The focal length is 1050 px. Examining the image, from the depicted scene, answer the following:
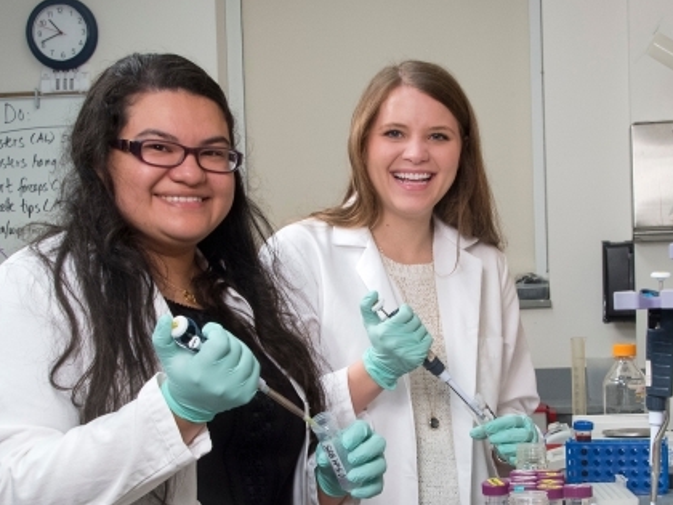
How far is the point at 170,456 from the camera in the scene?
3.79 ft

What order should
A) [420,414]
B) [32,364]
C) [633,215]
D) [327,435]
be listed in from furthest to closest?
[633,215]
[420,414]
[327,435]
[32,364]

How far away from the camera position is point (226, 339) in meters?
1.20

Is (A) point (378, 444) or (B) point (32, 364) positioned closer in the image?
(B) point (32, 364)

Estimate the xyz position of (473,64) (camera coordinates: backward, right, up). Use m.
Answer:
(-3.69, 0.48, 0.65)

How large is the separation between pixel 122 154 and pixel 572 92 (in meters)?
2.45

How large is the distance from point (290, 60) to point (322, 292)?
201 cm

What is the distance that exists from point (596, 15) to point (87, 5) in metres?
1.73

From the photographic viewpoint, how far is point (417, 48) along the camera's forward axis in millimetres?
3732

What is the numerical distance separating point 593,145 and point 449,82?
1.68m

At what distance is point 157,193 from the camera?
139 centimetres

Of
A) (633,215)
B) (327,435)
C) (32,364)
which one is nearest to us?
(32,364)

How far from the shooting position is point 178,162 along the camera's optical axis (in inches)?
54.7

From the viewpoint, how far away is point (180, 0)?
3635 mm

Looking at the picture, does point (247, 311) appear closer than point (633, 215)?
Yes

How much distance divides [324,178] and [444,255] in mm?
1745

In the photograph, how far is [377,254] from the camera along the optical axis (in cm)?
197

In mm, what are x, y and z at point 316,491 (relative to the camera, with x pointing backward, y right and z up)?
(-1524, -30, -352)

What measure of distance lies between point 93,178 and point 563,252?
241 centimetres

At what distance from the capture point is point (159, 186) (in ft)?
4.55

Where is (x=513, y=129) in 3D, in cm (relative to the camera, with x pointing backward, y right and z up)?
(-366, 62, 43)

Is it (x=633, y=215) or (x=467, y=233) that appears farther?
(x=633, y=215)

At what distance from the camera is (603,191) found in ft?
11.6
